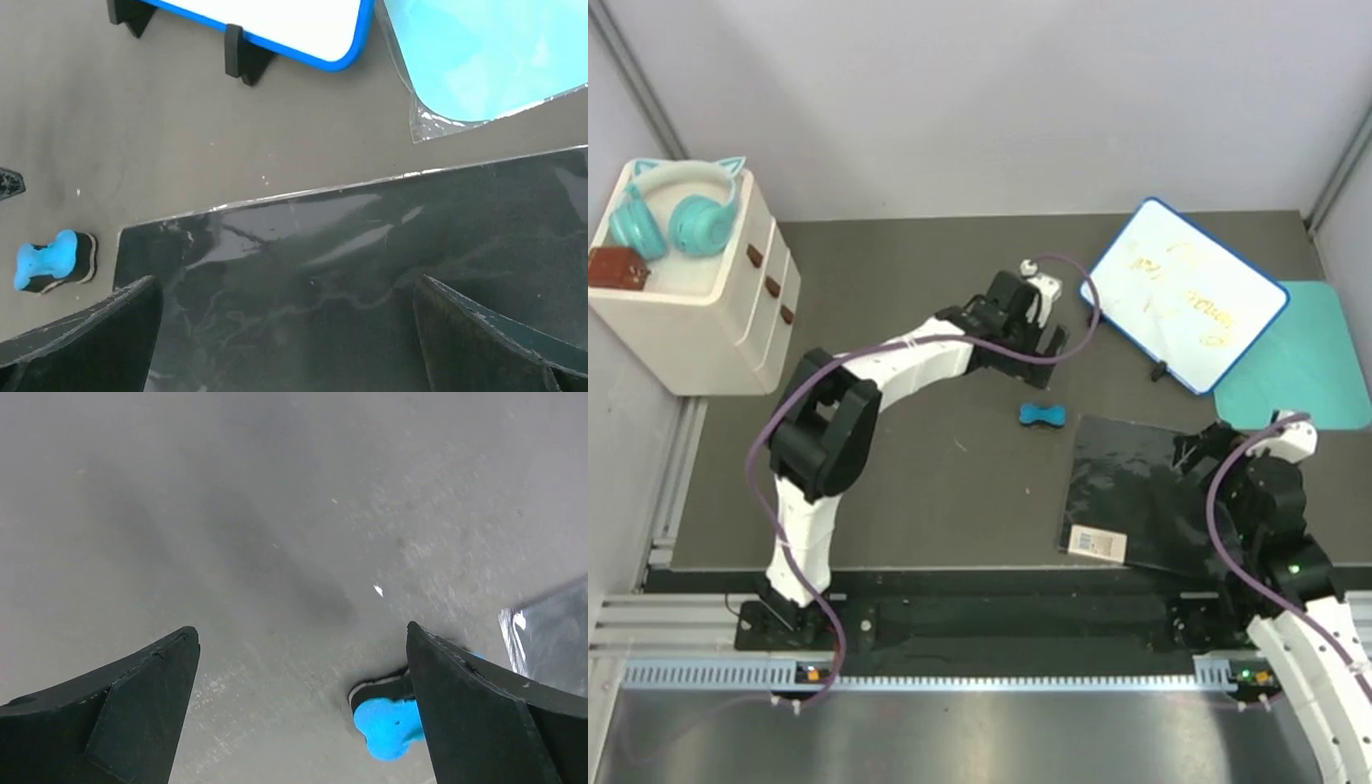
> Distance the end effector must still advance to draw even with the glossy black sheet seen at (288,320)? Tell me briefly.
0.028 m in the pointing direction.
